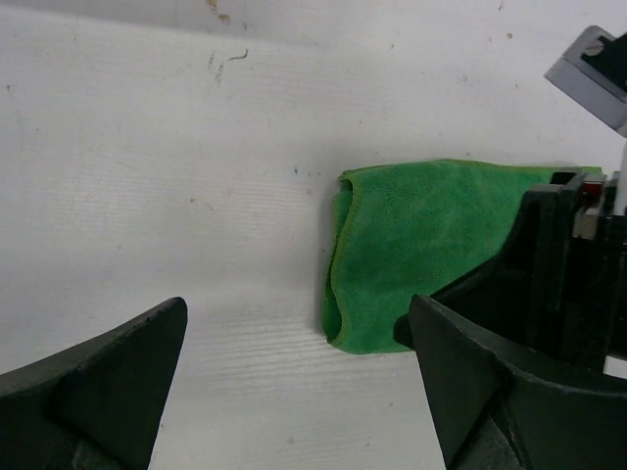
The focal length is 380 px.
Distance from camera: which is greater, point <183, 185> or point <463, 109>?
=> point <463, 109>
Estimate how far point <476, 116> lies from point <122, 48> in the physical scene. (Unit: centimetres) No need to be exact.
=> 28
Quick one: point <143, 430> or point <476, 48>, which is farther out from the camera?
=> point <476, 48>
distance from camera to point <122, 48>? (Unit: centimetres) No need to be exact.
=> 25
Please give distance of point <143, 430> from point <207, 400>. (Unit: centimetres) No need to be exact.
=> 17
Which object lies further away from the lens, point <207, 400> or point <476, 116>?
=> point <476, 116>
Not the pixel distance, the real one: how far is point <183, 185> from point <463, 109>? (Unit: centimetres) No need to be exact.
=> 25
